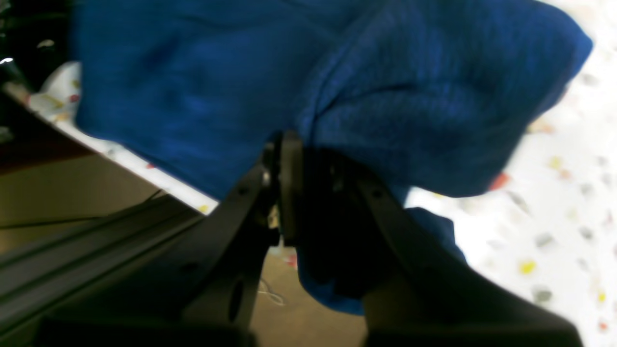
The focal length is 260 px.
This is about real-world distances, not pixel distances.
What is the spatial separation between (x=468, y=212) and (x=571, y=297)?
86 millimetres

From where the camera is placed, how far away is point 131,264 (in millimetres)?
239

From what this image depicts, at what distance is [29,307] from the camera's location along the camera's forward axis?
0.18 metres

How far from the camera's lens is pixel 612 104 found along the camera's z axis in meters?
0.14

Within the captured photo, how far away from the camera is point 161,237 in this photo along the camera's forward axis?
27.7 centimetres

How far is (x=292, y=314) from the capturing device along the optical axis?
3.772ft

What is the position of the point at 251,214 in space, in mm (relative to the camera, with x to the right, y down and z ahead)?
(-17, 12, 78)

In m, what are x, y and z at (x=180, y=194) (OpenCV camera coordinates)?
(-0.111, 0.018, 0.228)

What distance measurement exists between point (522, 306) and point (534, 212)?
155 mm

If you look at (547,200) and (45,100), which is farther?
(45,100)

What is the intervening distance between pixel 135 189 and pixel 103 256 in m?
1.25

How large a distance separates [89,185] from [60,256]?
4.907 feet

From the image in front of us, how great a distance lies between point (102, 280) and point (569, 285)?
1.129 ft

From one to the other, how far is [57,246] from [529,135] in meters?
0.37

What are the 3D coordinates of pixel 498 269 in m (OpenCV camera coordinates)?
(0.129, 0.066, 0.179)

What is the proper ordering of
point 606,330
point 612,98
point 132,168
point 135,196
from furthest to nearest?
point 135,196 → point 132,168 → point 606,330 → point 612,98

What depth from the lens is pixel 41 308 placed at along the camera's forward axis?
182mm

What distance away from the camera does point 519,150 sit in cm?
16.0

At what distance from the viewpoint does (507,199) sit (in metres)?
0.17

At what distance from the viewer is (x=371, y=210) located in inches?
3.00

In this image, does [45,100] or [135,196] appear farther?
[135,196]

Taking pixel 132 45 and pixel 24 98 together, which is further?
pixel 24 98

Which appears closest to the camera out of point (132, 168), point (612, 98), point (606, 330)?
point (612, 98)
